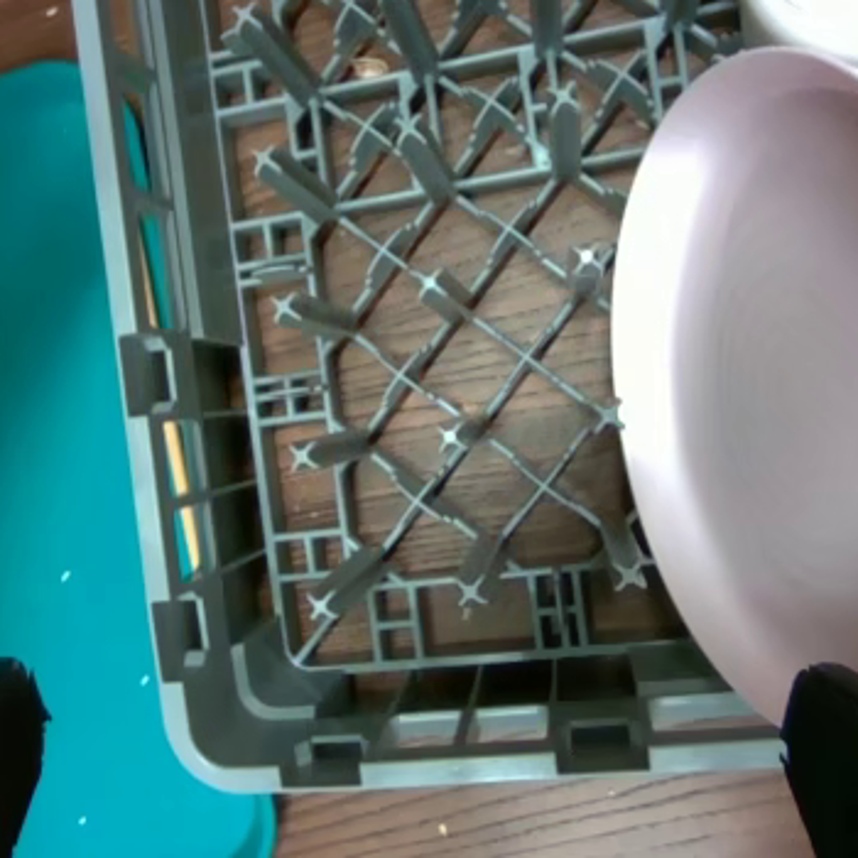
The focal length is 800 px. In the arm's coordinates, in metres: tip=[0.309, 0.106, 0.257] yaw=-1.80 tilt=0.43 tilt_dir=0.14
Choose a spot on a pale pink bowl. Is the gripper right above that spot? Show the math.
Pale pink bowl: at (846, 388)
Spot straight below the gripper: (513, 477)
Offset right in the picture ~ 0.095 m
Offset up in the picture ~ 0.040 m
Picture right, in the arm's axes = (cos(yaw), sin(yaw)) = (cos(-1.80), sin(-1.80)) = (-0.227, -0.974)
Picture up, in the arm's axes = (-sin(yaw), cos(yaw)) = (0.974, -0.227)
Move = offset right * picture right + offset up * picture up = 0.095 * (-0.227, -0.974) + 0.040 * (0.974, -0.227) = (0.017, -0.102) m
Goal = tip + move = (0.309, 0.106) + (0.017, -0.102) = (0.326, 0.004) m
Distance to move = sqrt(0.017**2 + (-0.102)**2) = 0.103 m
Lined up (within 0.02 m)? 0.103 >= 0.02, so no
